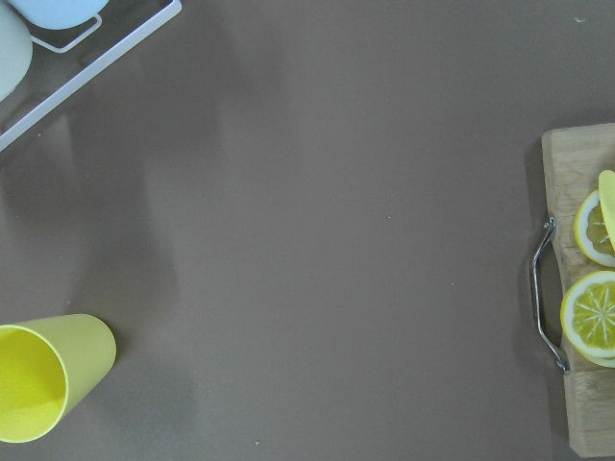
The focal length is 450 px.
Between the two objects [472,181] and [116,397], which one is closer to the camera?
[472,181]

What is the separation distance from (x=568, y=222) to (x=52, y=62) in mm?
411

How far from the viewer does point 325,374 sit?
0.35m

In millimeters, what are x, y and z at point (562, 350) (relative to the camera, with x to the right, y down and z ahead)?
(187, 86, 327)

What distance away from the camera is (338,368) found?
347 millimetres

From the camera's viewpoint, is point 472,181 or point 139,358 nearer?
point 472,181

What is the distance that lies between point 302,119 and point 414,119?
85 mm

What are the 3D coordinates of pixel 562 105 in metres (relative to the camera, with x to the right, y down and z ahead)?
(0.188, -0.095, 0.330)

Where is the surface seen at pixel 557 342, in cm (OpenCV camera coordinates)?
(18.7, 8.2, 33.4)

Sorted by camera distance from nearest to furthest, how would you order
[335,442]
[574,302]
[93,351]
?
[574,302] < [93,351] < [335,442]

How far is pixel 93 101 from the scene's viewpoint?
355 millimetres

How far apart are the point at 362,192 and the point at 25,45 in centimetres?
24.3

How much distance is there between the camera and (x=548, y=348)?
13.16 inches

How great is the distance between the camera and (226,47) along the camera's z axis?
0.35 meters

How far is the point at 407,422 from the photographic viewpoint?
1.129 ft

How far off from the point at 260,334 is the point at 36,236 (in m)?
0.20

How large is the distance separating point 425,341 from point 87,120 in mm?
317

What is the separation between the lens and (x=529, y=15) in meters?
0.33

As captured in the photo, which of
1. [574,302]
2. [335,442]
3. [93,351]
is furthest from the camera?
[335,442]

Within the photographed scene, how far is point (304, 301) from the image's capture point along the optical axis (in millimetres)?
348

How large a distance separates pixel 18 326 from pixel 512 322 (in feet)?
1.12

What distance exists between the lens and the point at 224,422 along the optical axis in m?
0.35
